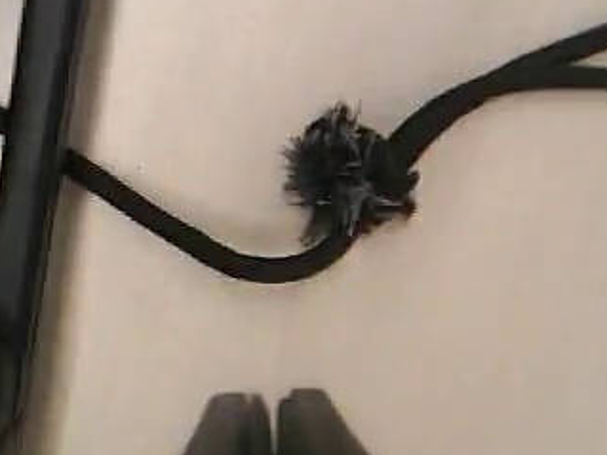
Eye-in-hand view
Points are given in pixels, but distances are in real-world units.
Could you work out the distance between point (153, 120) and point (56, 10)? Roughly is fine. Use a full sentence.
Answer:
Taking depth into account, point (153, 120) and point (56, 10) are 0.05 m apart.
what is distance between point (463, 246) and point (585, 73)
Roughly is fine. Use a full sentence.
Answer:
A string stretched from point (463, 246) to point (585, 73) would measure 0.06 m.
How far does point (288, 138) sit from point (82, 414)? Roughly is fine. Use a full sentence.
Answer:
Taking depth into account, point (82, 414) and point (288, 138) are 0.10 m apart.
